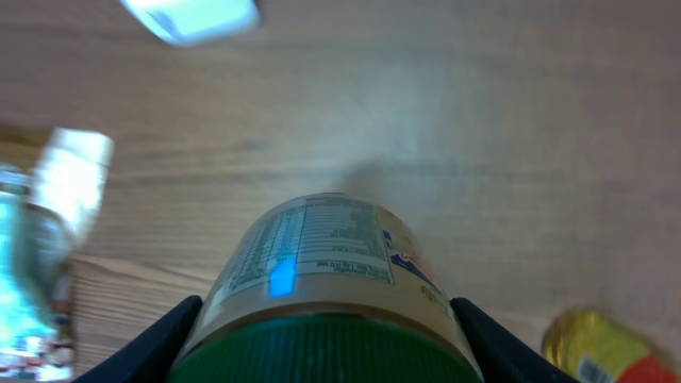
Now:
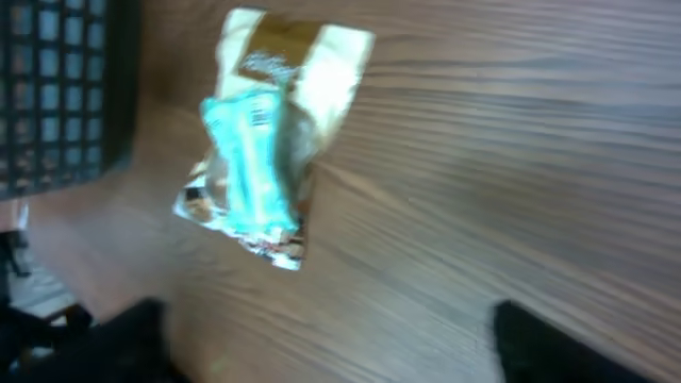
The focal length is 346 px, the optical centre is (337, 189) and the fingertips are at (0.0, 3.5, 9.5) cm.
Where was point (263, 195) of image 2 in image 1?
[2, 308]
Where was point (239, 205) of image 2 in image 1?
out of view
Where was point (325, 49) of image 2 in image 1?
[61, 152]
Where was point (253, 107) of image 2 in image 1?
out of view
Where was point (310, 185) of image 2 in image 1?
[70, 281]
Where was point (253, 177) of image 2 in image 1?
out of view
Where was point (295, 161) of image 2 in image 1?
[45, 261]
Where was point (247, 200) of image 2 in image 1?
out of view
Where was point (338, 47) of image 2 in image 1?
[76, 149]
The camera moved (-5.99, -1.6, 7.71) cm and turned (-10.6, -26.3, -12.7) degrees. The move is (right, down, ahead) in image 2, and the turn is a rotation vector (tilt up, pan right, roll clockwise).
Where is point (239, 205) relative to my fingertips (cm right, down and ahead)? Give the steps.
In image 1: out of view, so can't triangulate
Estimated depth ≈ 29.7 cm
Right of the camera = (x - centre x) * depth / focal length = (239 - 337) * 29.7 / 346 = -8.4 cm
Down from the camera = (y - centre y) * depth / focal length = (205 - 189) * 29.7 / 346 = 1.4 cm
From the fingertips = (right, down, depth) - fingertips = (-8.4, 1.4, 29.7) - (0.0, 3.5, 9.5) = (-8.4, -2.1, 20.2) cm
If I closed now, would that point be between the fingertips? no
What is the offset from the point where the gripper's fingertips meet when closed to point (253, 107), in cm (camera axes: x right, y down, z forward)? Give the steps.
In image 1: out of view, so can't triangulate
Estimated depth ≈ 28.6 cm
Right of the camera = (x - centre x) * depth / focal length = (253 - 337) * 28.6 / 346 = -6.9 cm
Down from the camera = (y - centre y) * depth / focal length = (107 - 189) * 28.6 / 346 = -6.8 cm
From the fingertips = (right, down, depth) - fingertips = (-6.9, -6.8, 28.6) - (0.0, 3.5, 9.5) = (-6.9, -10.3, 19.1) cm
If I closed now, would that point be between the fingertips? no
